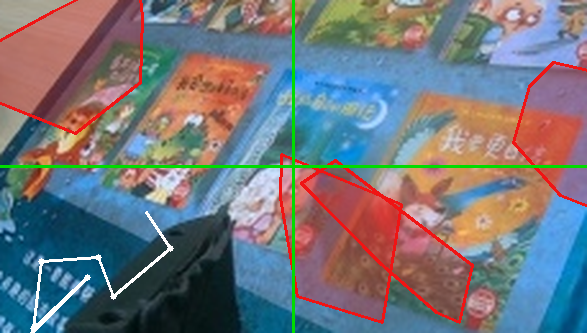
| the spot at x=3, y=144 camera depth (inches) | 10.0 |
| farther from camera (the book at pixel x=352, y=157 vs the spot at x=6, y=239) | spot at x=6, y=239 |
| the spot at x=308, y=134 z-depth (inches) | 6.4 |
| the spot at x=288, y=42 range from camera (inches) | 7.4 |
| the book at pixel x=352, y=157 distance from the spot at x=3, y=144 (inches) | 6.9 |
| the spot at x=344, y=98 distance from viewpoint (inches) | 6.4 |
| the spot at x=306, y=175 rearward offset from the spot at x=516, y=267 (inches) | 2.2 |
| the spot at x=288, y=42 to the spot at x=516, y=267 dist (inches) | 4.7 |
